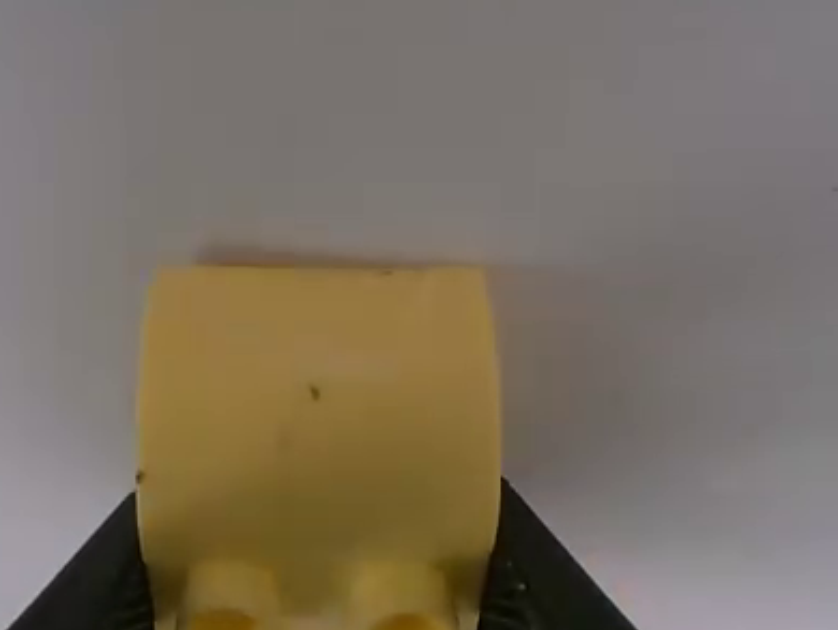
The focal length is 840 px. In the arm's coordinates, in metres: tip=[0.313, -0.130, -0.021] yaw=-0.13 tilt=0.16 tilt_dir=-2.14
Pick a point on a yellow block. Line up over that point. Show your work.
Yellow block: pixel (316, 422)
Where the gripper would land: (317, 529)
Error right in the picture ≈ 0.001 m
Error up in the picture ≈ 0.027 m
Picture right, in the arm's axes = (cos(yaw), sin(yaw)) = (cos(-0.13), sin(-0.13)) = (0.992, -0.130)
Picture up, in the arm's axes = (-sin(yaw), cos(yaw)) = (0.130, 0.992)
Move = error right × picture right + error up × picture up = 0.001 × (0.992, -0.130) + 0.027 × (0.130, 0.992) = (0.005, 0.027) m
Goal = tip + move = (0.313, -0.130) + (0.005, 0.027) = (0.318, -0.103) m
Length of the move = √(0.005² + 0.027²) = 0.027 m
Lined up already (within 0.02 m)? 0.027 ≥ 0.02, so no
